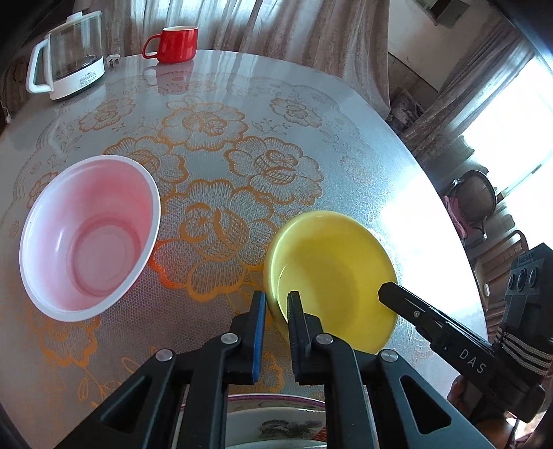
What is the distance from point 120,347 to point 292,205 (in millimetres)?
201

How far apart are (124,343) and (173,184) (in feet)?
0.476

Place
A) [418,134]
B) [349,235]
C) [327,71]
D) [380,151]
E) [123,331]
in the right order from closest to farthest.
[123,331] < [349,235] < [380,151] < [327,71] < [418,134]

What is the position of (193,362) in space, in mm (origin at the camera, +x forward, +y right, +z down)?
(67, -31, 46)

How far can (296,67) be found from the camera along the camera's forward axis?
1.465 feet

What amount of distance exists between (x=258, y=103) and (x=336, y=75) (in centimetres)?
136.4

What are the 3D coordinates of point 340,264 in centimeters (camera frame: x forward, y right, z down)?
(17.4, 5.6, 2.0)

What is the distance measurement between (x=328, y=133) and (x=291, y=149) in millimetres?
100

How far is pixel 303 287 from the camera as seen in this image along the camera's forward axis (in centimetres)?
16.4

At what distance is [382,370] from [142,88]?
43.3 centimetres

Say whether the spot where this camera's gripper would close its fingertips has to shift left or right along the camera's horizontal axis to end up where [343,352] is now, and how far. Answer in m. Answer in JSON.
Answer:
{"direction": "right", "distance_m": 0.025}

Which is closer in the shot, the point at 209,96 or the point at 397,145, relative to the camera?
the point at 209,96

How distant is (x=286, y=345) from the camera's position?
150mm

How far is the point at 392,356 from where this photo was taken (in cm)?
6.2

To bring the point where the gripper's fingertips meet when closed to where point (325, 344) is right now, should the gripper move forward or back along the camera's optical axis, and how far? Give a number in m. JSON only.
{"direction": "back", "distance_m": 0.057}

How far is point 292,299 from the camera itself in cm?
10.9

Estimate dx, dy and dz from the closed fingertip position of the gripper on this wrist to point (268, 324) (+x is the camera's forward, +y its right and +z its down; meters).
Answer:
(0.023, -0.005, 0.028)

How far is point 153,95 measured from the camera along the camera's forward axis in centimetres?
23.0

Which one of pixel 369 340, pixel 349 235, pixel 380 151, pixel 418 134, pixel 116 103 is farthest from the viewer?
pixel 418 134

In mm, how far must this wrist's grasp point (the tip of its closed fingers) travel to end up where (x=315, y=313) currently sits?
48

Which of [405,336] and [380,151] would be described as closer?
[405,336]

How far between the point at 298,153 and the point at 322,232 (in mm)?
138

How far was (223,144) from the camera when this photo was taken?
0.729 feet

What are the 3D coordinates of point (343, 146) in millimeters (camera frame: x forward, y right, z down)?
(304, 110, -152)

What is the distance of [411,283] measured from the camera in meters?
0.225

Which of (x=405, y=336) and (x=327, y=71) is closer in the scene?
(x=405, y=336)

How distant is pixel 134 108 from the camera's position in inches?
8.22
